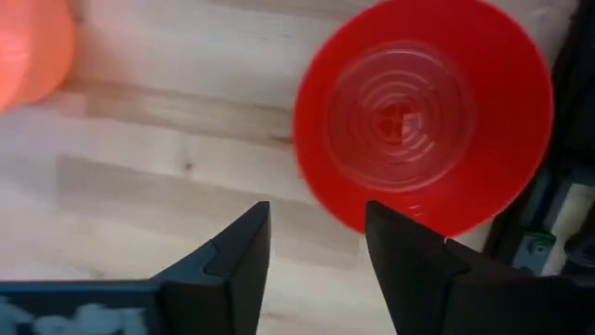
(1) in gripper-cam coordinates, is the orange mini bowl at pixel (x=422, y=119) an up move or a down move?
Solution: up
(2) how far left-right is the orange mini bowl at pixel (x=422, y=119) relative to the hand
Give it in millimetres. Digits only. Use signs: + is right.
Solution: 65
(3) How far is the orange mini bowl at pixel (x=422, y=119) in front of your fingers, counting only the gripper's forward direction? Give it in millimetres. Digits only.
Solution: 85
